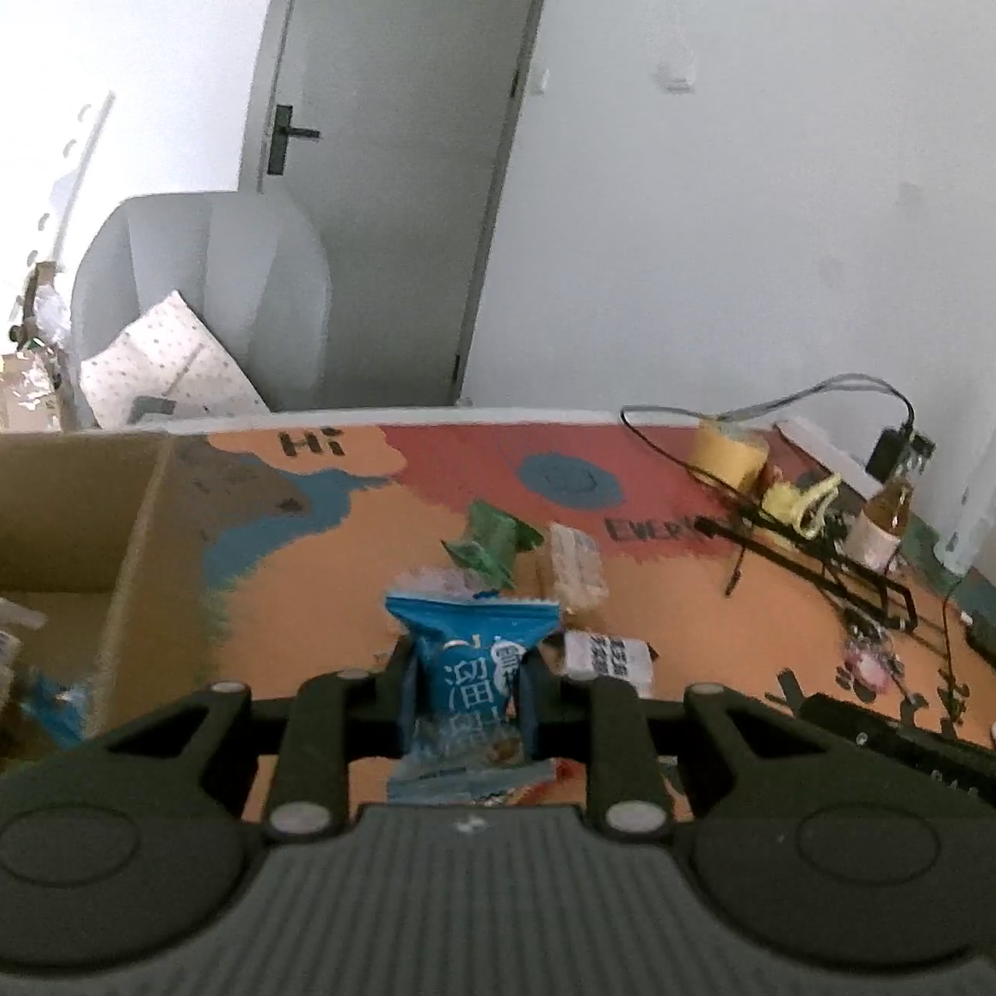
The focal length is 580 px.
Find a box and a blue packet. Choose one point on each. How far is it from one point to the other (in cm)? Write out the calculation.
Box: at (74, 525), depth ≈ 24.3 cm
Blue packet: at (472, 644), depth ≈ 13.4 cm
Gap across the image ≈ 20.3 cm
Depth gap = 24.3 - 13.4 = 10.9 cm
Distance = sqrt(gap across the image^2 + depth gap^2) = sqrt(20.3^2 + 10.9^2) = 23.0 cm
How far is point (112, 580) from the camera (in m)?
0.265
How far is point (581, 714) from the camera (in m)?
0.101
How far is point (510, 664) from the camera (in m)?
0.131
